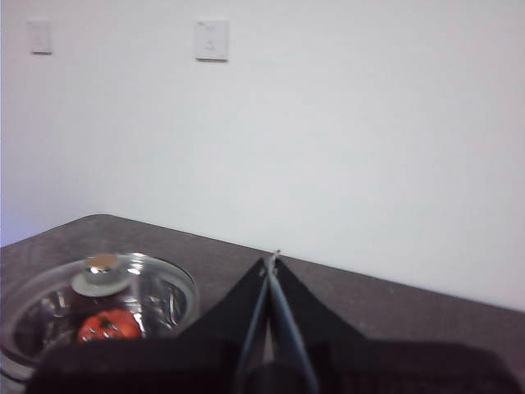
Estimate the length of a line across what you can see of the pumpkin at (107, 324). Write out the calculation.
Real size ~ 7.1 cm
Edges: (80, 327), (136, 322)
Apparent size = sqrt((136 - 80)**2 + (327 - 322)**2) = 56 px
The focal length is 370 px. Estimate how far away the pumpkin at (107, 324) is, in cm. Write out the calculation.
Depth = focal length * real size / apparent size = 370 * 7.1 / 56 = 46.9 cm
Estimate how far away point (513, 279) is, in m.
0.747
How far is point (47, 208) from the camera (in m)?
1.201
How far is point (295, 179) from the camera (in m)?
0.868
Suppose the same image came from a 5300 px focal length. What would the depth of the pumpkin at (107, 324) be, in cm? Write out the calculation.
Depth = focal length * real size / apparent size = 5300 * 7.1 / 56 = 672.0 cm
